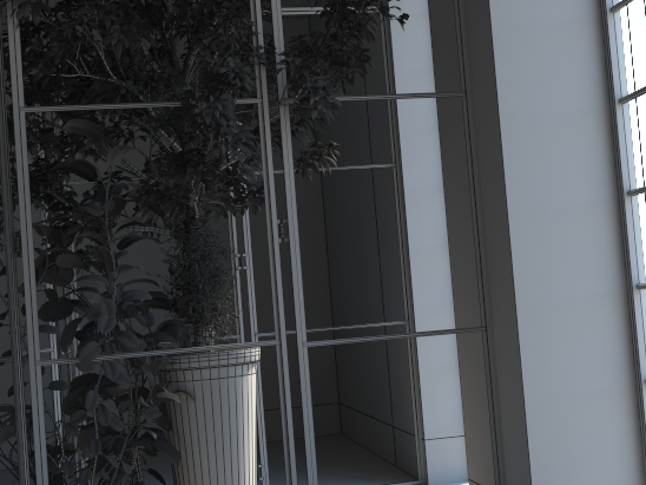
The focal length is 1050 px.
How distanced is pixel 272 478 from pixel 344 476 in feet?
1.94

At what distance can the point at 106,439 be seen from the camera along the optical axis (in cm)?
514

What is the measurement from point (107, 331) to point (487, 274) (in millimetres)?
1771

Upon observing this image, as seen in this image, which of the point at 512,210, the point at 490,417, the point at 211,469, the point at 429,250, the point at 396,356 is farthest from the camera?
the point at 396,356

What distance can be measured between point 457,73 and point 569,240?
109cm

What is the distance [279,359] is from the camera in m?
4.79

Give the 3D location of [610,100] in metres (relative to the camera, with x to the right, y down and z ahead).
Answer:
(1.31, -0.65, 4.72)

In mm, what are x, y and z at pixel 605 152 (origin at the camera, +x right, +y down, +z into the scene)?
(1285, -408, 4702)

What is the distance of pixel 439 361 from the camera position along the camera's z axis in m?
7.29

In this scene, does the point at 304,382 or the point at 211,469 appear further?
the point at 211,469

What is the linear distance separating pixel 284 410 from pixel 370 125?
12.9 ft

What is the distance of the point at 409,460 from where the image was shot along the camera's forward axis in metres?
7.72

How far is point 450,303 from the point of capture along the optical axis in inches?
289

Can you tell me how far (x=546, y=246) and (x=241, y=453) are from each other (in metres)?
1.99

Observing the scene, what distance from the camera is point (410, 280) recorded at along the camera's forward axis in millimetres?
7313

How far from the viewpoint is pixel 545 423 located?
15.0 ft

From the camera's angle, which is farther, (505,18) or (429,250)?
(429,250)

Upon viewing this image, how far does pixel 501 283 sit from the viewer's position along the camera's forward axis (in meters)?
4.75

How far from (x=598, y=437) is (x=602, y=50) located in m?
1.75

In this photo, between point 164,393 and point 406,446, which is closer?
point 164,393

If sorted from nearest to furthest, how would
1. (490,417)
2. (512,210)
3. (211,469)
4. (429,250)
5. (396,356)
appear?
1. (512,210)
2. (490,417)
3. (211,469)
4. (429,250)
5. (396,356)

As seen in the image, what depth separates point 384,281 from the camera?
8152 millimetres

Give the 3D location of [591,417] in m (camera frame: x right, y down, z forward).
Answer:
(1.19, 0.78, 4.60)
